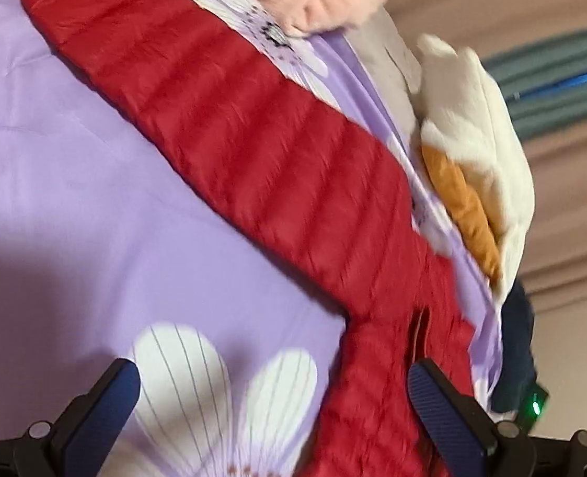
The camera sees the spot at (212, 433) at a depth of 14.8 centimetres.
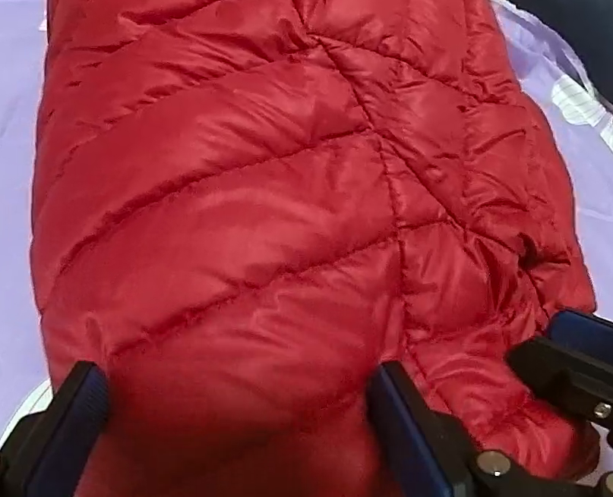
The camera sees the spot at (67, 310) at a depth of 11.7 centimetres.
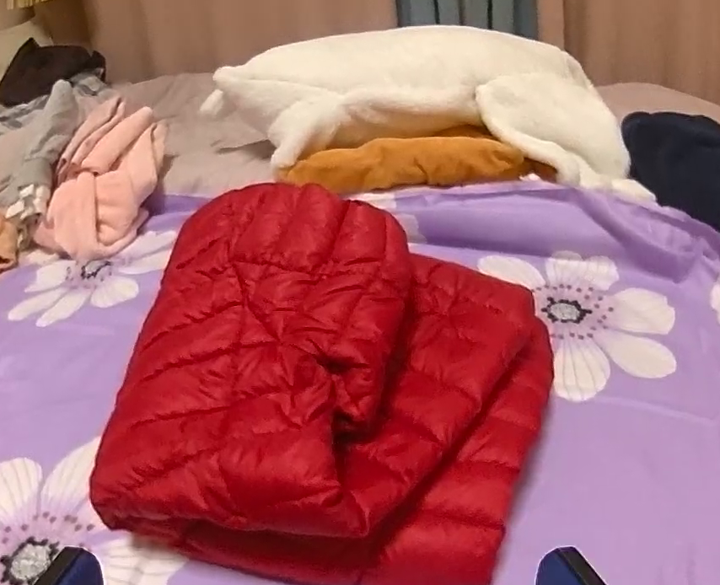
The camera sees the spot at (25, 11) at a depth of 128.3 centimetres.
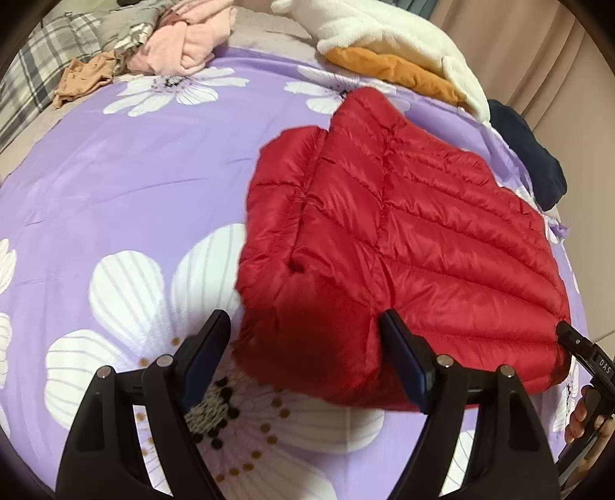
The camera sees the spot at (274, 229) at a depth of 12.3 centimetres.
